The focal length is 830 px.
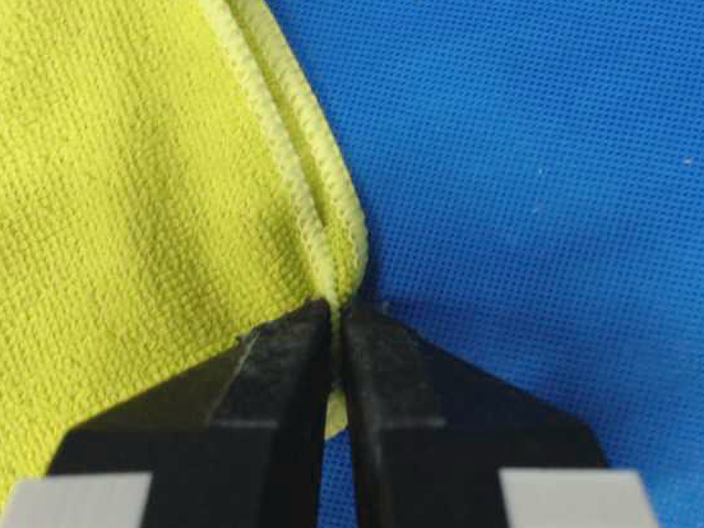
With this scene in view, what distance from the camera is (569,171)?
0.501 feet

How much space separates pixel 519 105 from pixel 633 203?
0.091ft

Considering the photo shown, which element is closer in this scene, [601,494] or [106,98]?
[601,494]

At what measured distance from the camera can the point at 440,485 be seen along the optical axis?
0.08m

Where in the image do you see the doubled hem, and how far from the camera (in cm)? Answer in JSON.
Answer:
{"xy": [313, 189], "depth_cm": 14.5}

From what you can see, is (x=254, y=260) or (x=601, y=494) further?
(x=254, y=260)

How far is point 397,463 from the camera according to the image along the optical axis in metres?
0.08

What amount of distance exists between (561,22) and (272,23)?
0.05 metres

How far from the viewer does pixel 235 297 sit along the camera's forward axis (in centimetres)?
14.3

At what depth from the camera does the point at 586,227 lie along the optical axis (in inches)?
6.06

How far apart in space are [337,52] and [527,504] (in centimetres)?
10.1

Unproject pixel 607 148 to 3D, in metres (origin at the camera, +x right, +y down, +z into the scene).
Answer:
(0.047, -0.021, 0.153)

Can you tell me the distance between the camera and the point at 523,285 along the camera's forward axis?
6.03 inches

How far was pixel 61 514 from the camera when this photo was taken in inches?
2.93

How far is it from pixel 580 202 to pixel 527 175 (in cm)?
1.1

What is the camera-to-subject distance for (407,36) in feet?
0.51

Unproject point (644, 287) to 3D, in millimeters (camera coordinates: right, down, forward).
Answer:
(55, 4, 155)
